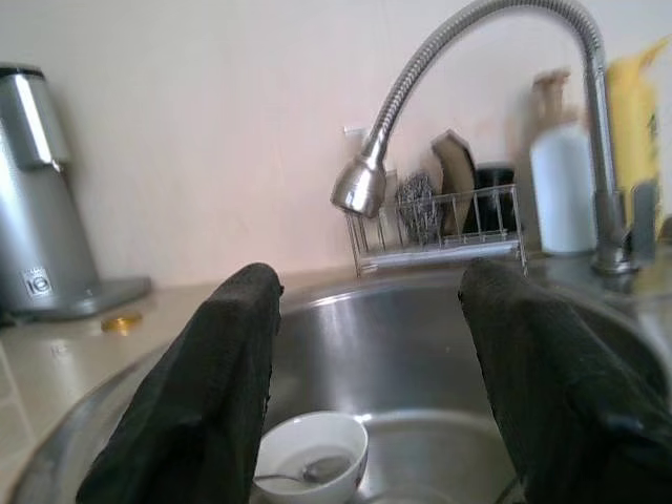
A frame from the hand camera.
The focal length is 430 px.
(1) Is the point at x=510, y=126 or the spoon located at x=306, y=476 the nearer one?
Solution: The spoon located at x=306, y=476.
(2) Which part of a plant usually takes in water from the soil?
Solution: The roots
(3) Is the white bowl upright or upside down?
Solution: Upright
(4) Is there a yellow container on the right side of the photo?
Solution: Yes, there is a yellow container on the right.
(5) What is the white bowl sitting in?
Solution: The white bowl is sitting in a round metal sink.
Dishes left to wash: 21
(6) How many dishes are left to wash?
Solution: There are 21 dishes left to wash.
